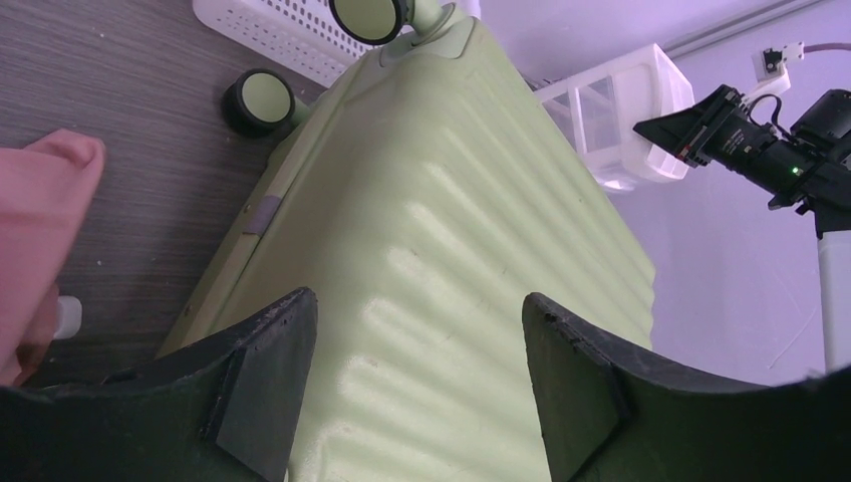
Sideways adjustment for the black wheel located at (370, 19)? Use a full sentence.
Lining my fingers up with the black wheel located at (370, 19) takes a sideways move of 3.5 cm left.
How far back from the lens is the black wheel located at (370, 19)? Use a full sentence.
The picture puts the black wheel located at (370, 19) at a depth of 29.8 cm.
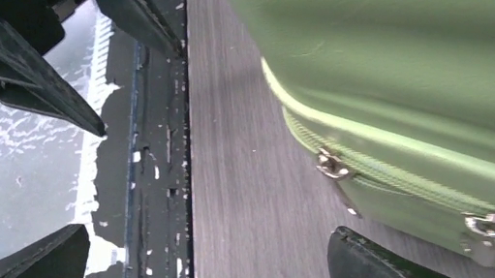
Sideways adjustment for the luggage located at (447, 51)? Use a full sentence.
Lining my fingers up with the luggage located at (447, 51) takes a sideways move of 4.9 cm right.
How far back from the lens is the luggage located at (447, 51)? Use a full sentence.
The picture puts the luggage located at (447, 51) at a depth of 8.2 cm.
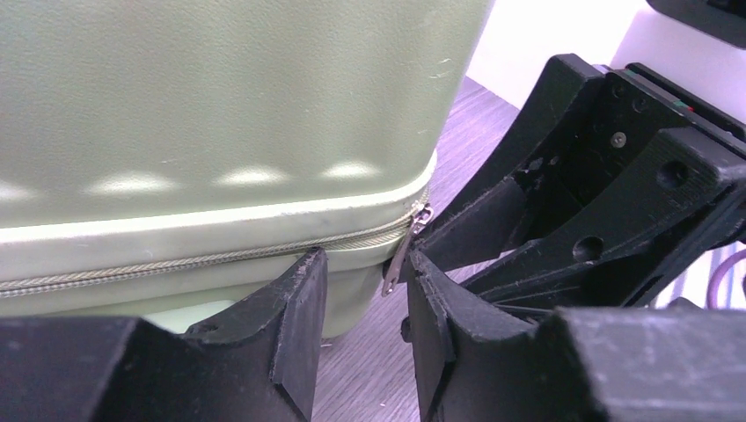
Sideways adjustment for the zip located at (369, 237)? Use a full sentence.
Lining my fingers up with the zip located at (369, 237) takes a sideways move of 0.1 cm right.
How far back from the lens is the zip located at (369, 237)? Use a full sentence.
The picture puts the zip located at (369, 237) at a depth of 15.1 cm.
